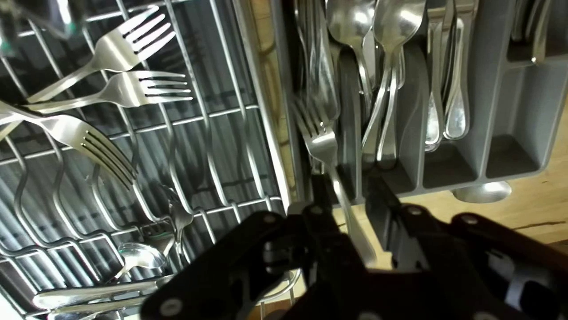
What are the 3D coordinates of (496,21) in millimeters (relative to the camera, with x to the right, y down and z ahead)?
(172, -114, 266)

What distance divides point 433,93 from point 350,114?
0.080 m

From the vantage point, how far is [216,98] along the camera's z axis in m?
0.264

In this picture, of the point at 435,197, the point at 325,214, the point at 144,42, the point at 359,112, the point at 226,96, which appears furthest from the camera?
the point at 435,197

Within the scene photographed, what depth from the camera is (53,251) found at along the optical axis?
0.297 m

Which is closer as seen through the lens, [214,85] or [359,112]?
[214,85]

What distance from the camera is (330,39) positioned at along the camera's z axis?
274 mm

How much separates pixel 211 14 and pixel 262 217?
0.177 metres

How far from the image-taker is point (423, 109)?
299 millimetres

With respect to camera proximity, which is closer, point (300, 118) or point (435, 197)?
point (300, 118)

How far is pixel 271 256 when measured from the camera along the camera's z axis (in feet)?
0.381

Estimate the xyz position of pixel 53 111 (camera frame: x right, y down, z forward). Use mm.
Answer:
(-172, -36, 241)

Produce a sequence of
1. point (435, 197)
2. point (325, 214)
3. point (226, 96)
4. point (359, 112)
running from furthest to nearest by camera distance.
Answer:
point (435, 197) > point (359, 112) > point (226, 96) > point (325, 214)

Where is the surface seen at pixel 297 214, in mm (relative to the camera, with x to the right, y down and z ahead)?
(4, 22, 133)

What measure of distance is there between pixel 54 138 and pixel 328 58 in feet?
0.748

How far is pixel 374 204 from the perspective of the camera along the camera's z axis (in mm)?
153

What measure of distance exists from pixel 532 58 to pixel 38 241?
17.67 inches

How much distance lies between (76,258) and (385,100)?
324 mm

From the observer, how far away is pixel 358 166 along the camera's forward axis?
0.315 metres

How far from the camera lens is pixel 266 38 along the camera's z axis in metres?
0.259

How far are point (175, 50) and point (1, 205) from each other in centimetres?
19.6

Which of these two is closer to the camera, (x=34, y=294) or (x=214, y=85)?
(x=214, y=85)

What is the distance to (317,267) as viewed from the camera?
0.097m
